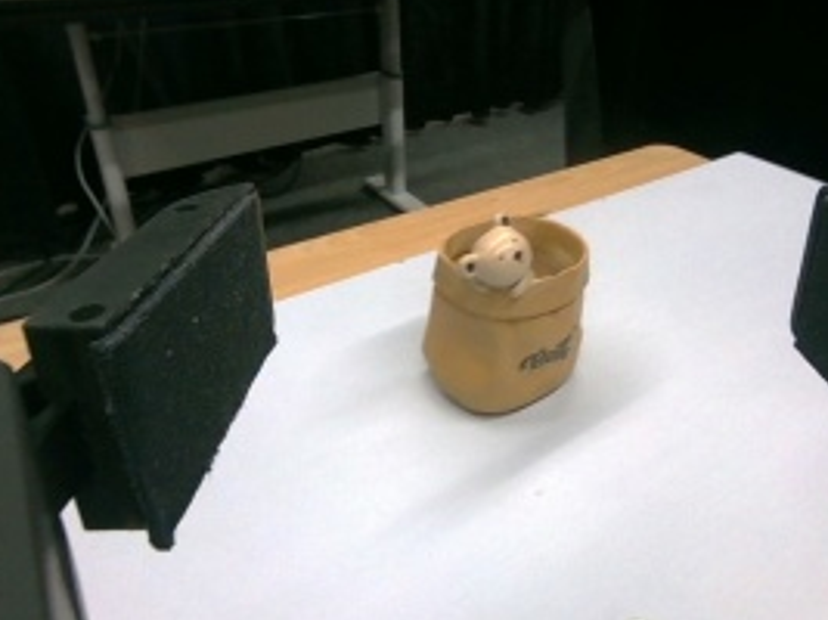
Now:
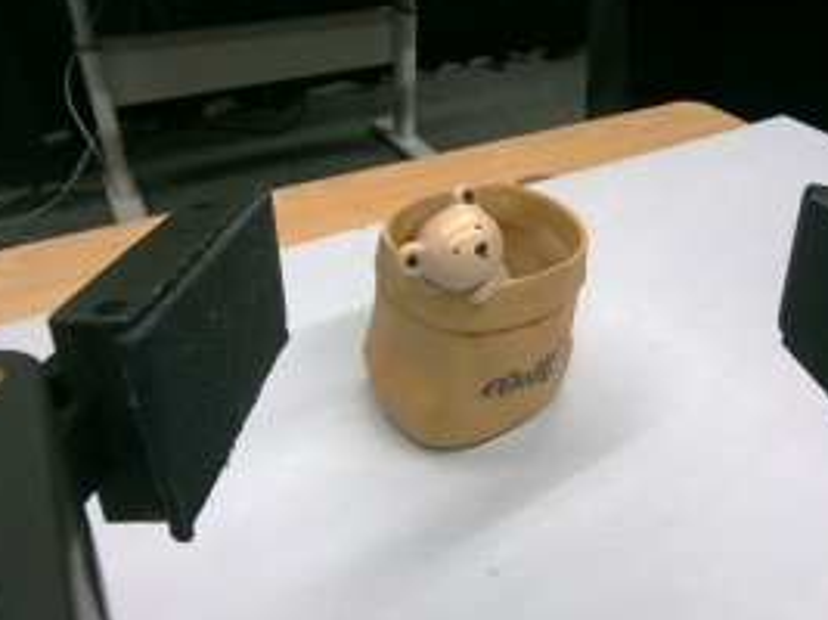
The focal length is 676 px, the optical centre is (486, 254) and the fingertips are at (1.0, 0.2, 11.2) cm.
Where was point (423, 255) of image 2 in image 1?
[477, 262]
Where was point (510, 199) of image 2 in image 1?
[527, 227]
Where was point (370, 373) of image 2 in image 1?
[429, 365]
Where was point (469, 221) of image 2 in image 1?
[508, 237]
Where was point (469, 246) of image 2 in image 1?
[509, 254]
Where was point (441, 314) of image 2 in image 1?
[489, 307]
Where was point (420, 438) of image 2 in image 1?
[473, 408]
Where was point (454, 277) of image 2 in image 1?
[499, 277]
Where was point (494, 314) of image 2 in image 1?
[527, 304]
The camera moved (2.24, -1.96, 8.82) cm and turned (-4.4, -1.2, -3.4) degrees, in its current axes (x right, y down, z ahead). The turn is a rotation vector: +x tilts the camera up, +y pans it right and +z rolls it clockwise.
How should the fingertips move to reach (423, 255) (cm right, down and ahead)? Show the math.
Match in image 1: (477, 262)
Lens distortion: small
With the camera's turn undone = (477, 262) rotated by (4.4, 1.2, 3.4) degrees = (492, 210)
Shift in x = 492 - 423 = 69 px
Pixels from centre = 492 - 486 = 6 px
Depth = (focal length * move right - pixels from centre * move ahead) / shift = (676 * 2.24 - 6 * 8.82) / 69 = (1514.24 - 52.92) / 69 = 1461.32 / 69 = 21.2 cm
Right of the camera = (x - centre x) * depth / focal length = (423 - 486) * 21.2 / 676 = -2.0 cm
Down from the camera = (y - centre y) * depth / focal length = (255 - 254) * 21.2 / 676 = 0.0 cm
From the fingertips = (right, down, depth) - fingertips = (-2.0, 0.0, 21.2) - (1.0, 0.2, 11.2) = (-3.0, -0.2, 10.0) cm
Would closing now pinch that exact spot? no
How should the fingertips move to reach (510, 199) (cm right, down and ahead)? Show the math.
Match in image 1: (527, 227)
Lens distortion: small
With the camera's turn undone = (527, 227) rotated by (4.4, 1.2, 3.4) degrees = (545, 178)
Shift in x = 545 - 510 = 35 px
Pixels from centre = 545 - 486 = 59 px
Depth = (focal length * move right - pixels from centre * move ahead) / shift = (676 * 2.24 - 59 * 8.82) / 35 = (1514.24 - 520.38) / 35 = 993.86 / 35 = 28.4 cm
Right of the camera = (x - centre x) * depth / focal length = (510 - 486) * 28.4 / 676 = 1.0 cm
Down from the camera = (y - centre y) * depth / focal length = (199 - 254) * 28.4 / 676 = -2.3 cm
From the fingertips = (right, down, depth) - fingertips = (1.0, -2.3, 28.4) - (1.0, 0.2, 11.2) = (0.0, -2.5, 17.2) cm
Would closing now pinch that exact spot? no
